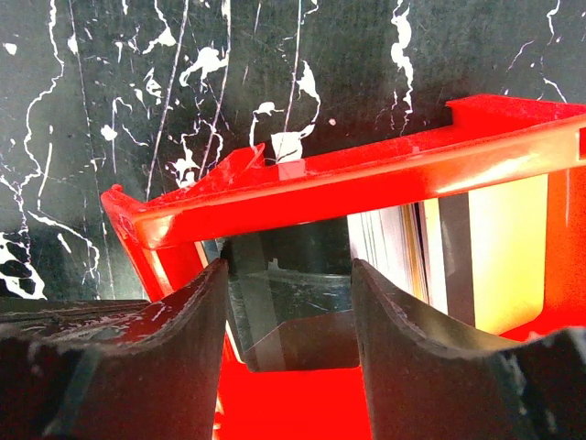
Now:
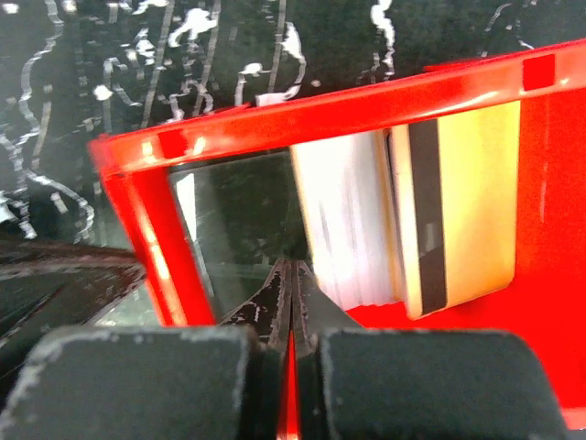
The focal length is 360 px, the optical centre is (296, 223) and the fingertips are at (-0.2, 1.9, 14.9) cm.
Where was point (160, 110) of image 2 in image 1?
[169, 150]
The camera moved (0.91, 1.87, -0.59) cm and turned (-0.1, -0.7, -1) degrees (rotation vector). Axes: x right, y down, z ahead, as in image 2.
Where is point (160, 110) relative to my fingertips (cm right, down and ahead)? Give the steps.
Same point in image 1: (169, 150)
Lens distortion: small
Without the rotation = (169, 150) rotated by (0.1, 0.7, 1) degrees = (175, 147)
Shift in y = 147 - 110 = 37 px
Pixels from centre = 147 - 223 = -76 px
Depth = (focal length * move down - pixels from centre * move ahead) / shift = (360 * 1.87 - (-76) * (-0.59)) / 37 = (673.2 - 44.84) / 37 = 628.36 / 37 = 17.0 cm
Right of the camera = (x - centre x) * depth / focal length = (160 - 296) * 17.0 / 360 = -6.4 cm
Down from the camera = (y - centre y) * depth / focal length = (110 - 223) * 17.0 / 360 = -5.3 cm
Offset = (right, down, depth) - fingertips = (-6.4, -5.3, 17.0) - (-0.2, 1.9, 14.9) = (-6.2, -7.2, 2.1) cm
Would closing now pinch that exact spot? no
